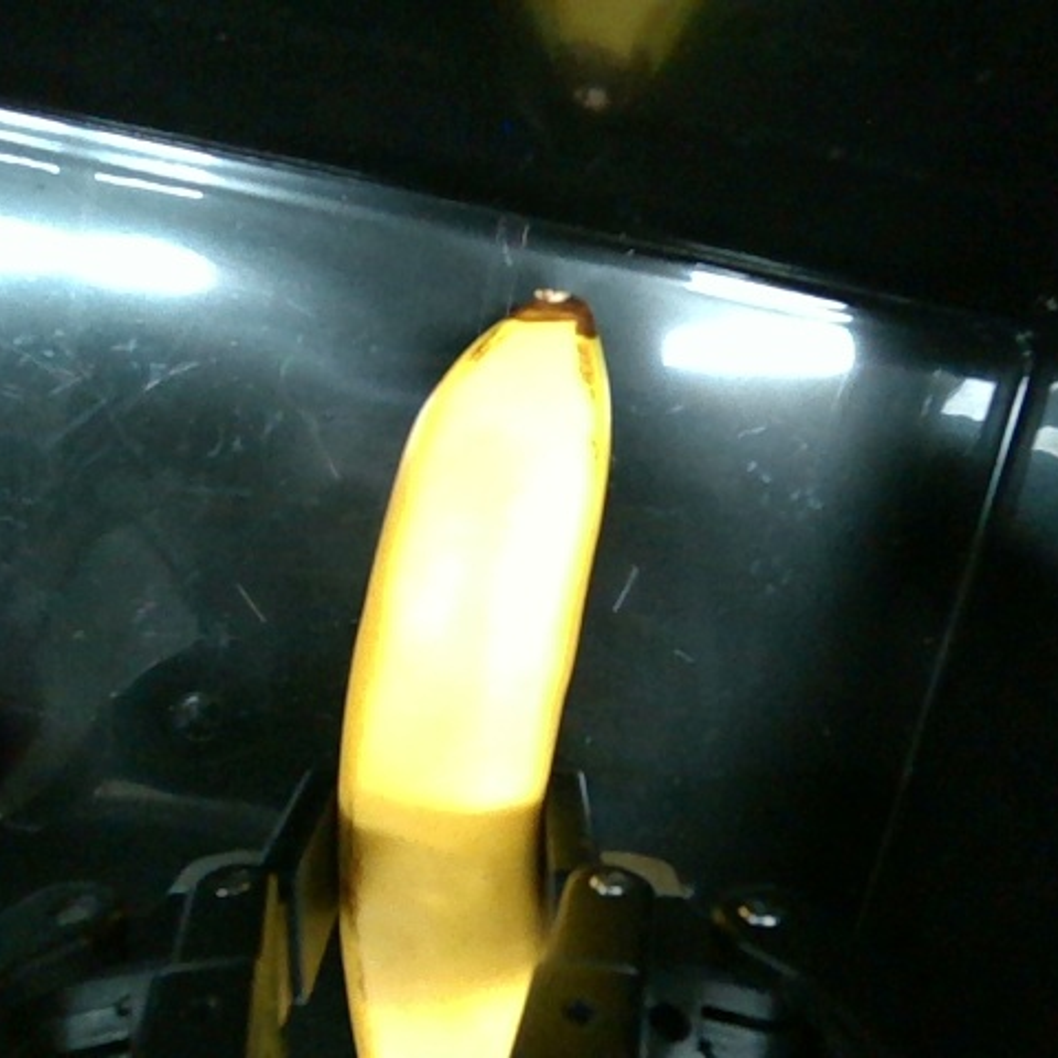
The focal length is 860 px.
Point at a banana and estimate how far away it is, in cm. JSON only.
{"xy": [472, 616], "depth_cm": 12.1}
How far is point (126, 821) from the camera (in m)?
0.177
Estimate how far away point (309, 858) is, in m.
0.129
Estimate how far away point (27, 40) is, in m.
0.120
